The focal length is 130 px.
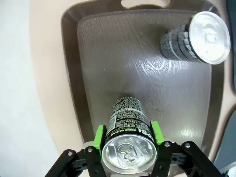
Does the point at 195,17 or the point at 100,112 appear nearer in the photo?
the point at 195,17

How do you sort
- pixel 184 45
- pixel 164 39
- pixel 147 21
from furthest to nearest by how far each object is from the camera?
pixel 147 21 > pixel 164 39 > pixel 184 45

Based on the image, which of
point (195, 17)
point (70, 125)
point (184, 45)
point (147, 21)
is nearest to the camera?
point (195, 17)

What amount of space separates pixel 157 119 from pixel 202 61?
0.536ft

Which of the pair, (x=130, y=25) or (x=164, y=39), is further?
(x=130, y=25)

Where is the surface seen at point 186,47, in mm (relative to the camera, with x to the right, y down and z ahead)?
(66, -42, 114)

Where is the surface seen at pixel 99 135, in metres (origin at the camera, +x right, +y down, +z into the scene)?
(-0.019, 0.046, 0.130)

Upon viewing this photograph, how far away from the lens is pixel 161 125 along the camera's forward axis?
252mm

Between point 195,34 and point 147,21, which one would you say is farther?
point 147,21

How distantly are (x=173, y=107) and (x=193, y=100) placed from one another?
0.150 ft

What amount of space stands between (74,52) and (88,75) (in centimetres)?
4.6

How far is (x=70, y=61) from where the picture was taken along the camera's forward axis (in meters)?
0.208

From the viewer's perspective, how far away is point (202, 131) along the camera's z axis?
25.5 centimetres

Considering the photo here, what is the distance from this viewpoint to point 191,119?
24.7cm

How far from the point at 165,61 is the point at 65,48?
0.555 ft

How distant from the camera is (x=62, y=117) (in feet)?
0.853

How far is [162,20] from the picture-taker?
0.655ft

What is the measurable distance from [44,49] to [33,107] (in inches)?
5.20

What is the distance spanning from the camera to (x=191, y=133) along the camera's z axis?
10.12 inches

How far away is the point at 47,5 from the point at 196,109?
0.367m

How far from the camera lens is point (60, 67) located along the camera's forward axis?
23.2cm

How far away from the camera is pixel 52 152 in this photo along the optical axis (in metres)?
0.292

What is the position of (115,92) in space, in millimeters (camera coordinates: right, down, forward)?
(-4, 3, 237)
